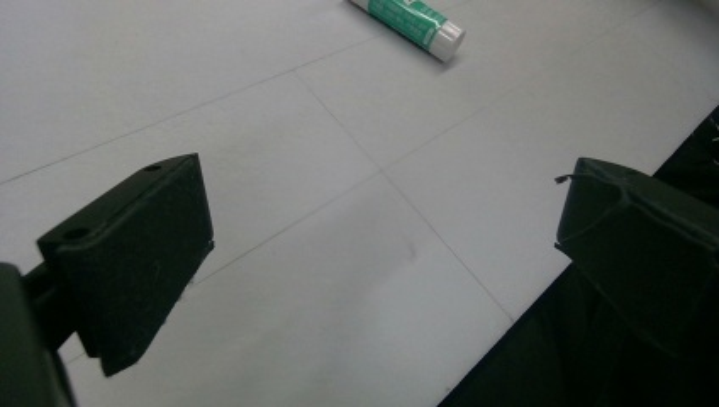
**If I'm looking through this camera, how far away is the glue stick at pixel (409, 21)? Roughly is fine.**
26 centimeters

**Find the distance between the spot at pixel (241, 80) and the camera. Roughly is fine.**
23 centimeters

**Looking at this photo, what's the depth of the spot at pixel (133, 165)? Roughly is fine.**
19 centimeters

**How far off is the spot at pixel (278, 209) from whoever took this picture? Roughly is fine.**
19 centimeters

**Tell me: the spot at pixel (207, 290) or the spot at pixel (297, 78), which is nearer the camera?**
The spot at pixel (207, 290)

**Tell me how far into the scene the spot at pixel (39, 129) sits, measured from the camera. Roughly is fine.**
19 centimeters

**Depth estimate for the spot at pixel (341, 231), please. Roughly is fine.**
19 centimeters

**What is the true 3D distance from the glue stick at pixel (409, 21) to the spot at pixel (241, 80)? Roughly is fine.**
13 centimeters

